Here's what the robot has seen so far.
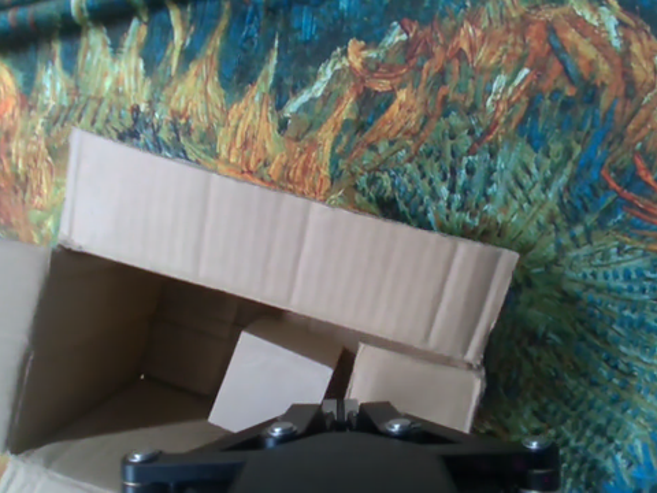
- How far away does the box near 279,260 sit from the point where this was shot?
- 27.0 centimeters
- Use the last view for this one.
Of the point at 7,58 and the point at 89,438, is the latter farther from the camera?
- no
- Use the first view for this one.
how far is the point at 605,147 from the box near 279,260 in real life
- 24.4 centimeters
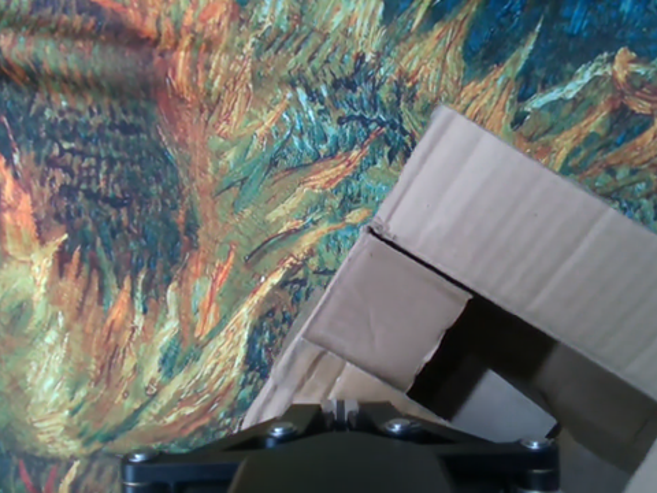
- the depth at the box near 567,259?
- 22.5 centimeters
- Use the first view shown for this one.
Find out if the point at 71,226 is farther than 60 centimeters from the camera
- no
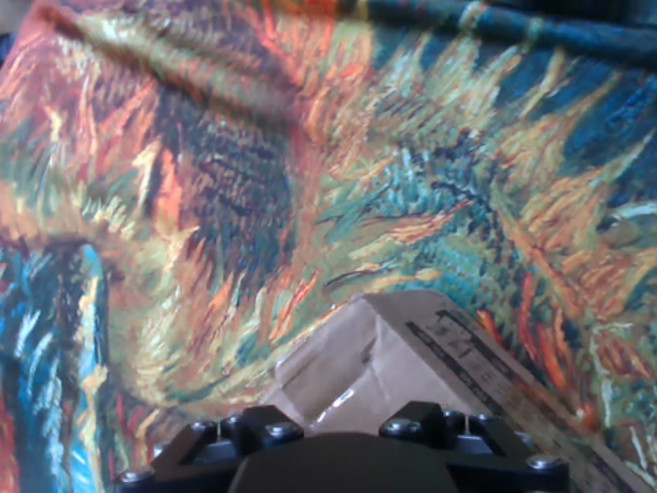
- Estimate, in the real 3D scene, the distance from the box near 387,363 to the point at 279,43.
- 28.2 centimeters
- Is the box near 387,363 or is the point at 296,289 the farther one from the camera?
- the point at 296,289
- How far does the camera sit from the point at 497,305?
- 39.1 centimeters
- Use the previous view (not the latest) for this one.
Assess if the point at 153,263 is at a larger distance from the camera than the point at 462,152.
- yes
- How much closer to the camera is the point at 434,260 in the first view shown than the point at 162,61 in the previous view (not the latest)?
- 13.0 centimeters
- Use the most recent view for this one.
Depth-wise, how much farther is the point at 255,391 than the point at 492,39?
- 7.9 centimeters
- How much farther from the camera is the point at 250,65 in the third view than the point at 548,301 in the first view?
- 6.4 centimeters
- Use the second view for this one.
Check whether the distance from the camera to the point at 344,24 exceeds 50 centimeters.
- no
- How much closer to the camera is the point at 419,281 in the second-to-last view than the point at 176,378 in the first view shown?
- 18.4 centimeters
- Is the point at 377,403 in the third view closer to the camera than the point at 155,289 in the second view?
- yes
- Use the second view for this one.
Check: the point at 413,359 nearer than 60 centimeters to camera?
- yes
